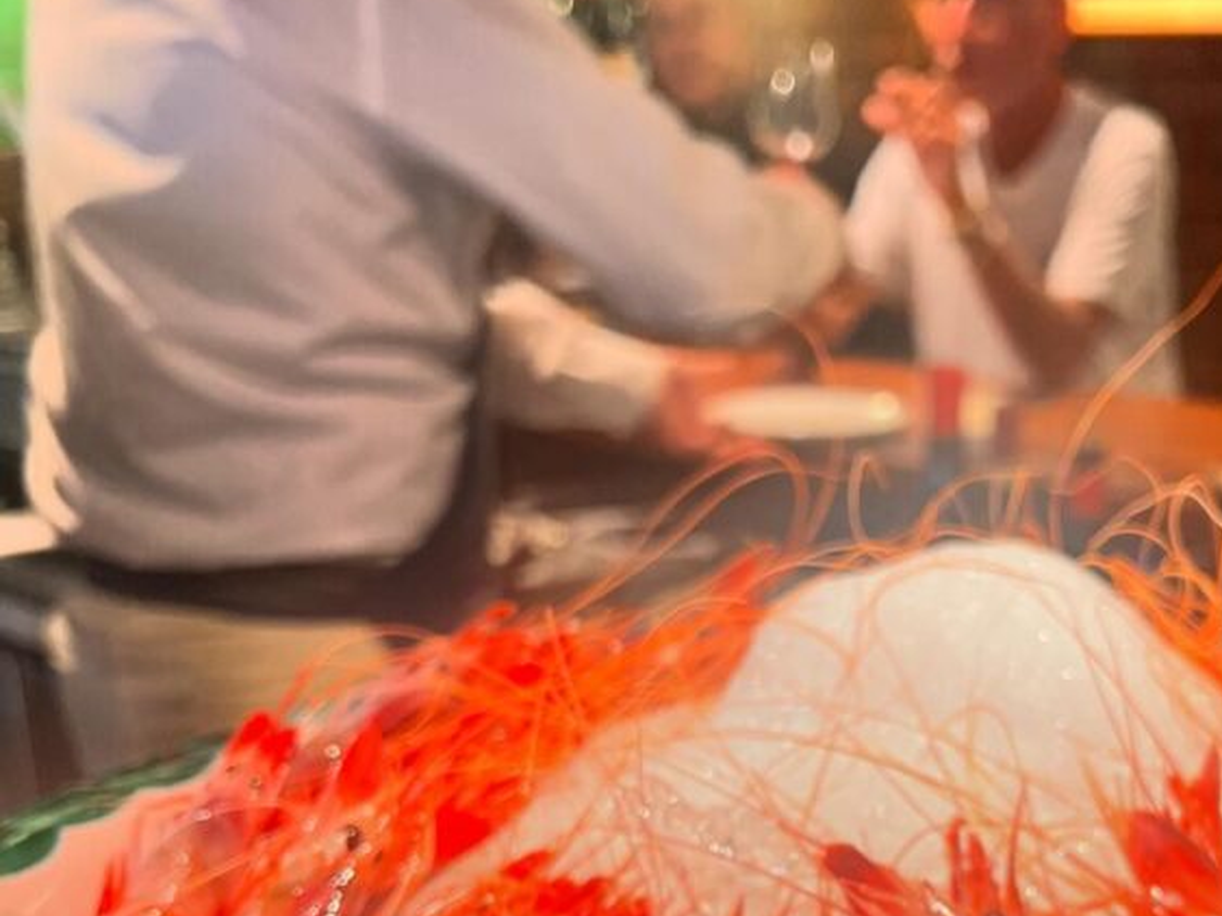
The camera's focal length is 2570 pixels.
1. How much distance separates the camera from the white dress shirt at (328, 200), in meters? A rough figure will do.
1.87 m
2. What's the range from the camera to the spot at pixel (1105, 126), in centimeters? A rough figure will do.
217 cm
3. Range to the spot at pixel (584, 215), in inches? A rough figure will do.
76 in
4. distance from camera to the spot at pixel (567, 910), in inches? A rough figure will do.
62 in
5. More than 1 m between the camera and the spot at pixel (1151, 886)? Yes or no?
yes
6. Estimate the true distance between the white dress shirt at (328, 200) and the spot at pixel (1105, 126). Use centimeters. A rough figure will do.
67 cm
